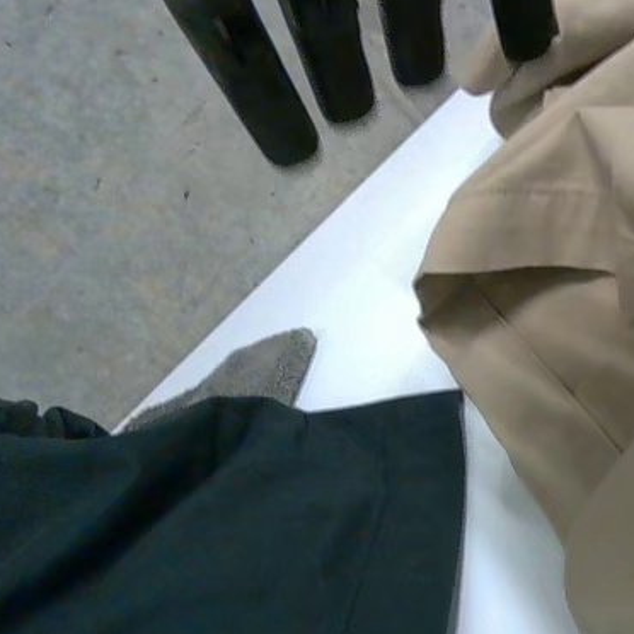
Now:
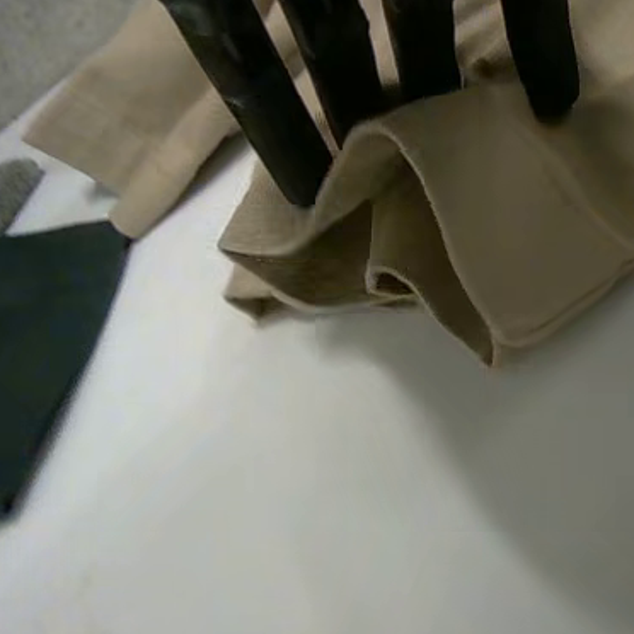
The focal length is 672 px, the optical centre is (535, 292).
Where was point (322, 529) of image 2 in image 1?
out of view
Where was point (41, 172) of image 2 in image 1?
[316, 341]
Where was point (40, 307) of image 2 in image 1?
[394, 494]
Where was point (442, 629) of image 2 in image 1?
out of view
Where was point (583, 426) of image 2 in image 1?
out of view
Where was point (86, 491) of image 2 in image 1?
out of view
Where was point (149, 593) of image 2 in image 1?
out of view
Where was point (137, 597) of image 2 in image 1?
out of view
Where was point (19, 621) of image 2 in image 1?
out of view
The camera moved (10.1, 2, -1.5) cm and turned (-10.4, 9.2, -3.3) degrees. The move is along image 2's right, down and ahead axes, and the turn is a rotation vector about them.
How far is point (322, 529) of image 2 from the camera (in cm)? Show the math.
In image 1: out of view, so can't triangulate
Depth by eye: about 15.9 cm
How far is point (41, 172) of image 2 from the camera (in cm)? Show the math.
In image 1: (316, 341)
Lens distortion: small
Corrected for the turn = (316, 341) rotated by (10.4, -9.2, 3.3) degrees = (188, 201)
Shift in x = 188 - 41 = 147 px
Pixels from centre = 188 - 535 = -347 px
Depth = (focal length * move right - pixels from centre * move ahead) / shift = (672 * 10.1 - (-347) * (-1.5)) / 147 = (6787.2 - 520.5) / 147 = 6266.7 / 147 = 42.6 cm
